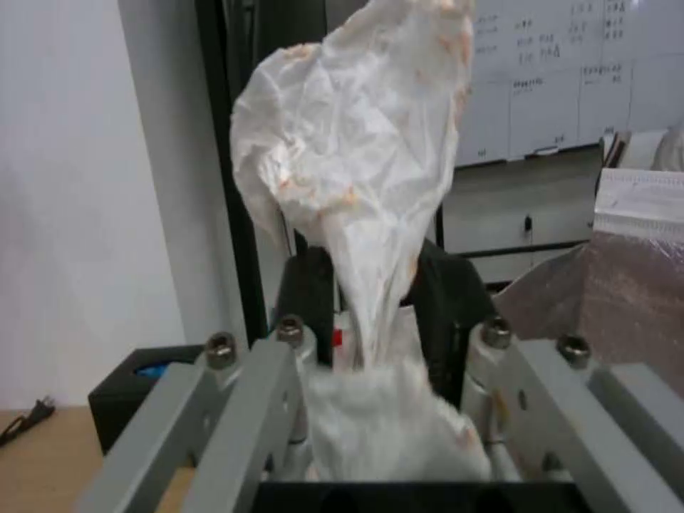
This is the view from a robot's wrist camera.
Operator: So how far away from us is the spot at pixel column 526, row 42 in this picture?
Robot: ~2.35 m
Operator: Could you estimate how far the spot at pixel column 621, row 26 is from the camera?
Robot: ~2.37 m
Operator: Which one is more in the foreground, the spot at pixel column 33, row 31 or the spot at pixel column 495, row 142?
Robot: the spot at pixel column 33, row 31
Operator: Going by depth from the camera, is the spot at pixel column 122, row 418 the nearer one relative to the spot at pixel column 572, row 237? Write 1 for yes and 0 for no.
Robot: 1
Operator: How far does the camera sit from the spot at pixel column 509, row 142?
Robot: ~2.55 m
